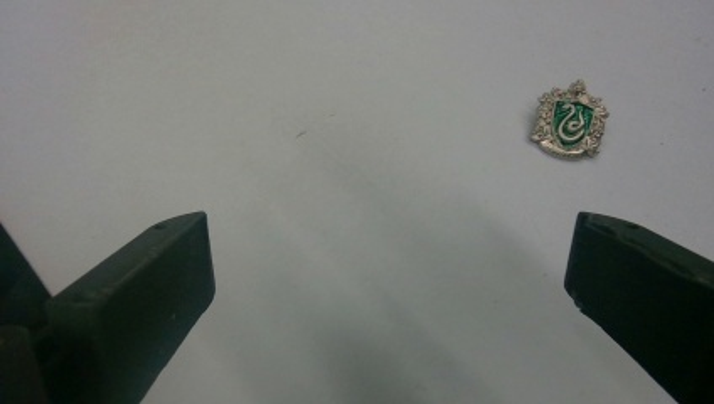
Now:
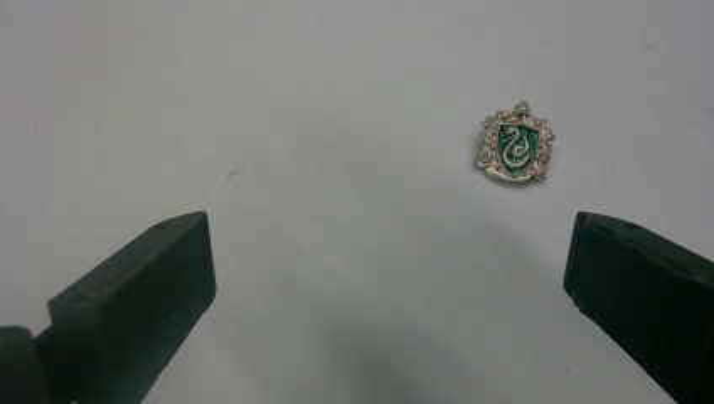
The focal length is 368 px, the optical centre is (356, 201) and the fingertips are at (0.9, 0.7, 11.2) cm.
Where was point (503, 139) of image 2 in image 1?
[559, 114]
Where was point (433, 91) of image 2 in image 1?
[490, 70]
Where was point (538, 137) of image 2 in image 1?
[592, 114]
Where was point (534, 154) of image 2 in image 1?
[588, 129]
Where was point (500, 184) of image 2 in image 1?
[554, 157]
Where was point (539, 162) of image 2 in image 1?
[593, 137]
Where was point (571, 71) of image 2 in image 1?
[622, 58]
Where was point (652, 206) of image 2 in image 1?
[701, 185]
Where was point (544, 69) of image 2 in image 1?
[596, 55]
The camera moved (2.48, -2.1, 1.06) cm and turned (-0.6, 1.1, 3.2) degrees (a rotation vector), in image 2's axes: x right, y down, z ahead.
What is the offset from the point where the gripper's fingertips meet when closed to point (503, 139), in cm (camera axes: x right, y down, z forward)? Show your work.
Same point in image 1: (559, 114)
Lens distortion: small
Without the rotation = (559, 114) rotated by (0.6, -1.1, -3.2) degrees = (545, 100)
Disparity in x = 545 - 503 = 42 px
Pixels from centre = 545 - 356 = 189 px
Depth = (focal length * move right - pixels from centre * move ahead) / disparity = (368 * 2.48 - 189 * 1.06) / 42 = (912.64 - 200.34) / 42 = 712.3 / 42 = 17.0 cm
Right of the camera = (x - centre x) * depth / focal length = (503 - 356) * 17.0 / 368 = 6.8 cm
Down from the camera = (y - centre y) * depth / focal length = (139 - 201) * 17.0 / 368 = -2.9 cm
From the fingertips = (right, down, depth) - fingertips = (6.8, -2.9, 17.0) - (0.9, 0.7, 11.2) = (5.9, -3.6, 5.8) cm
Between the fingers? no
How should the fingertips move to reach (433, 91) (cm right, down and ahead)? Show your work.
Same point in image 1: (490, 70)
Lens distortion: small
Without the rotation = (490, 70) rotated by (0.6, -1.1, -3.2) degrees = (475, 59)
Disparity in x = 475 - 433 = 42 px
Pixels from centre = 475 - 356 = 119 px
Depth = (focal length * move right - pixels from centre * move ahead) / disparity = (368 * 2.48 - 119 * 1.06) / 42 = (912.64 - 126.14) / 42 = 786.5 / 42 = 18.7 cm
Right of the camera = (x - centre x) * depth / focal length = (433 - 356) * 18.7 / 368 = 3.9 cm
Down from the camera = (y - centre y) * depth / focal length = (91 - 201) * 18.7 / 368 = -5.6 cm
From the fingertips = (right, down, depth) - fingertips = (3.9, -5.6, 18.7) - (0.9, 0.7, 11.2) = (3.0, -6.3, 7.5) cm
Between the fingers? no
